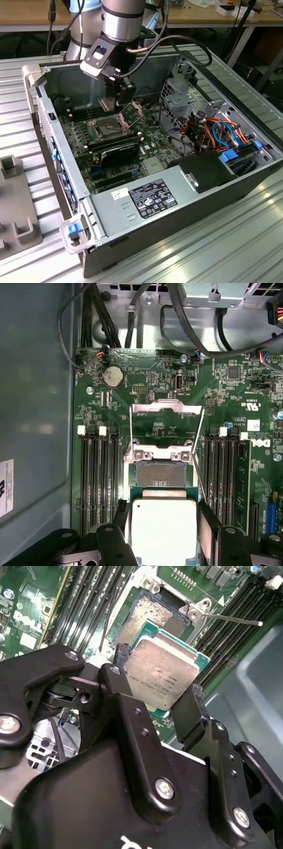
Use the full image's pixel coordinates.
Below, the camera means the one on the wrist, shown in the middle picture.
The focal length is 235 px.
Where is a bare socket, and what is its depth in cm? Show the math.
Location: (160, 473)
Edge pixels: (136, 473), (191, 473)
Apparent size = 191 − 136 = 55 px
True size ≈ 5.6 cm
Depth = focal length × true size ÷ apparent size = 235 × 5.6 ÷ 55 = 23.9 cm
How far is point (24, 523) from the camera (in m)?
0.15
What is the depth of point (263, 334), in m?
0.25
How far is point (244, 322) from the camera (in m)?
0.25
